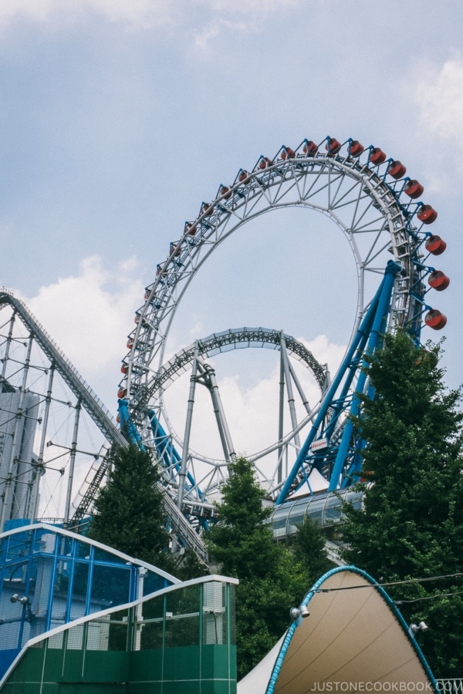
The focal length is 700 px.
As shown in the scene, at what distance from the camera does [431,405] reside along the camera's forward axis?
1584 centimetres

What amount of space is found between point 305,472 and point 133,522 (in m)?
16.4

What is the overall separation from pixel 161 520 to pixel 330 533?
869 cm

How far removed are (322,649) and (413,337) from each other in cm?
2005

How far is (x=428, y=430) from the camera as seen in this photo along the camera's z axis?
15484mm

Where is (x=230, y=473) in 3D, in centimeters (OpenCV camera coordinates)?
(-5, 583, 3253)

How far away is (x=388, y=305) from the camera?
33.3 m

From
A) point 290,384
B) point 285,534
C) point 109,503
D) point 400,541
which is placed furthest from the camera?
point 290,384

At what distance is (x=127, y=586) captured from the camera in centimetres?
1517

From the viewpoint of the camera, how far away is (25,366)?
34.4 meters

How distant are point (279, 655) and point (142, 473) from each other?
40.5 ft

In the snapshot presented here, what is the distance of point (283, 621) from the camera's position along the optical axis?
17594mm

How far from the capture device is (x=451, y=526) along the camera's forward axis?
14117mm

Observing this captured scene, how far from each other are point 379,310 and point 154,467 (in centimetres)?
1484

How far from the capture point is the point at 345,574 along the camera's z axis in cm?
1251

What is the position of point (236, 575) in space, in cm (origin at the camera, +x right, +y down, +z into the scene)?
(13, 593, 1825)

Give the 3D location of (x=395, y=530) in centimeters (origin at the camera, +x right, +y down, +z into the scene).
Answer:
(339, 380, 1455)

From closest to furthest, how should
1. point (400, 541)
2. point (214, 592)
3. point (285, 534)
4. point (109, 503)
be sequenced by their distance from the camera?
point (214, 592) < point (400, 541) < point (109, 503) < point (285, 534)

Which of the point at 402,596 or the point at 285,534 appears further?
the point at 285,534

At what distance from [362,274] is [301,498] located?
439 inches

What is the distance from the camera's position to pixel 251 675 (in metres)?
12.4

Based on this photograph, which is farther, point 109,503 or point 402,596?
point 109,503

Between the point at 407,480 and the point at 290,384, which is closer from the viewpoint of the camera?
the point at 407,480
